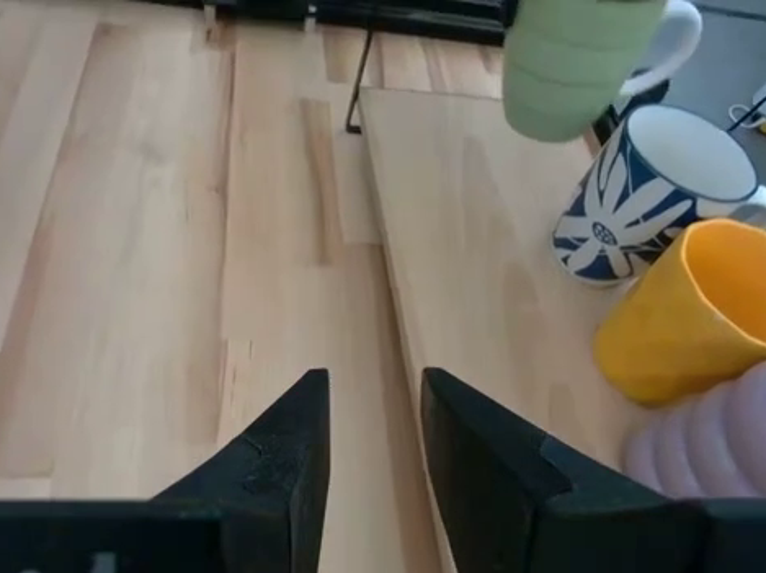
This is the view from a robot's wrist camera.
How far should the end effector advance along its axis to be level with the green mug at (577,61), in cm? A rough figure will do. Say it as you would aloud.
twenty-four centimetres
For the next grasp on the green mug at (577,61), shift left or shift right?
right
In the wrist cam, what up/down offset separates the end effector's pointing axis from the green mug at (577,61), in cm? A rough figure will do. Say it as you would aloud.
eight centimetres up
